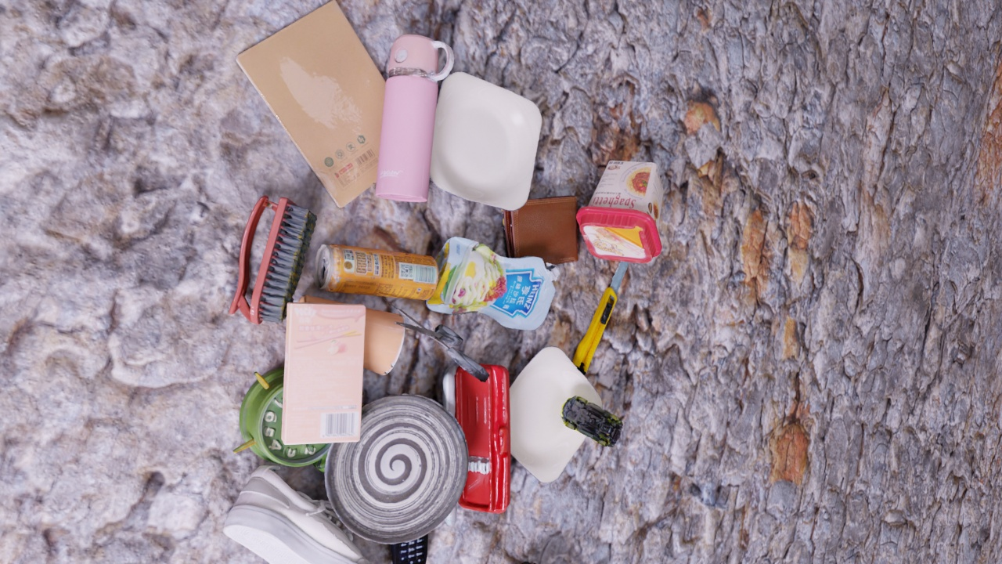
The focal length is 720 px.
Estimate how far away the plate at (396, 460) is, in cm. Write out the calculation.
Endpoints: (396, 396), (396, 543)
Actual span: about 17.9 cm
Apparent span = 543 - 396 = 147 px
Distance = focal length * actual span / apparent span = 720 * 17.9 / 147 = 87.7 cm
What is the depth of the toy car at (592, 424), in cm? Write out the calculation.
Endpoints: (563, 405), (620, 436)
Actual span: about 9.5 cm
Apparent span = sqrt((620 - 563)^2 + (436 - 405)^2) = 65 px
Distance = focal length * actual span / apparent span = 720 * 9.5 / 65 = 105.2 cm
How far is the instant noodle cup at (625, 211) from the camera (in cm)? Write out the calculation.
Endpoints: (619, 160), (619, 261)
Actual span: about 14.9 cm
Apparent span = 261 - 160 = 101 px
Distance = focal length * actual span / apparent span = 720 * 14.9 / 101 = 106.2 cm
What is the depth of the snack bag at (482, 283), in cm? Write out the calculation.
Endpoints: (438, 262), (555, 292)
Actual span: about 16.6 cm
Apparent span = sqrt((555 - 438)^2 + (292 - 262)^2) = 121 px
Distance = focal length * actual span / apparent span = 720 * 16.6 / 121 = 98.8 cm
